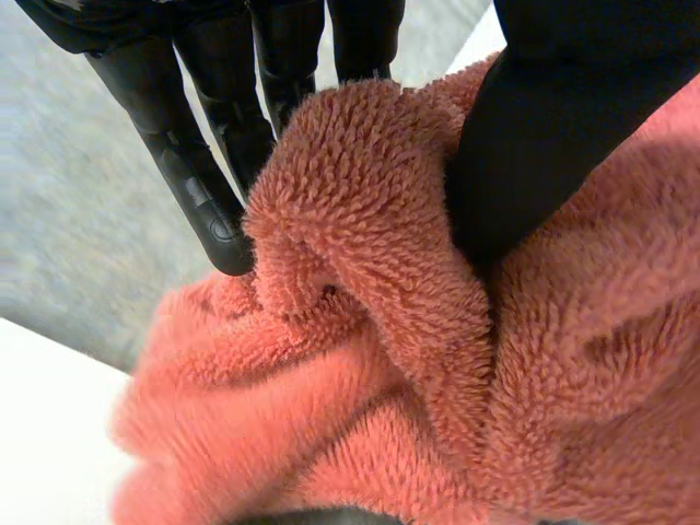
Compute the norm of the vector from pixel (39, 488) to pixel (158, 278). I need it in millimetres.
224
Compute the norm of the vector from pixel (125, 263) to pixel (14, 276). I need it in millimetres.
101
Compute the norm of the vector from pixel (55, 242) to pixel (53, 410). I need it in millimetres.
172
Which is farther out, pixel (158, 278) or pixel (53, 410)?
pixel (158, 278)
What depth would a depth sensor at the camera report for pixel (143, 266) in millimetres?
460
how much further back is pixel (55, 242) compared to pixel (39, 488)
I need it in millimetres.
141
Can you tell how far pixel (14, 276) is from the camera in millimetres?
425
